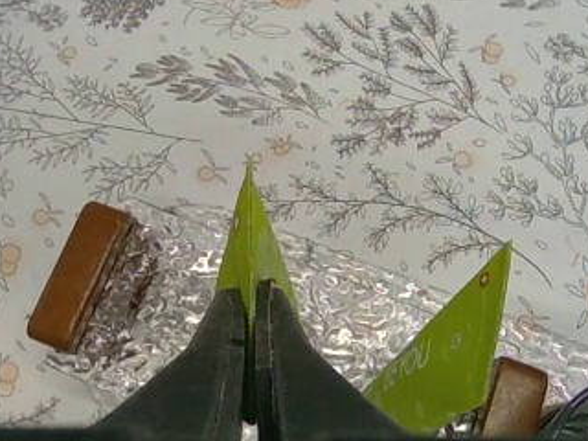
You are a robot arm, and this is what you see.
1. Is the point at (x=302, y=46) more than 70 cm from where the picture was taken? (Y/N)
N
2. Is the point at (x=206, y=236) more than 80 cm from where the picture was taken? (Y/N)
N
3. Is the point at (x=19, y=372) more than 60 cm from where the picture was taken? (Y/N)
N
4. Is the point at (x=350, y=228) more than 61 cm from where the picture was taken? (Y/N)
N
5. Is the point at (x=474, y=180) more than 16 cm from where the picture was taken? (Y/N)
Y
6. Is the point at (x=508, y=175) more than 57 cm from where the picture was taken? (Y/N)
N
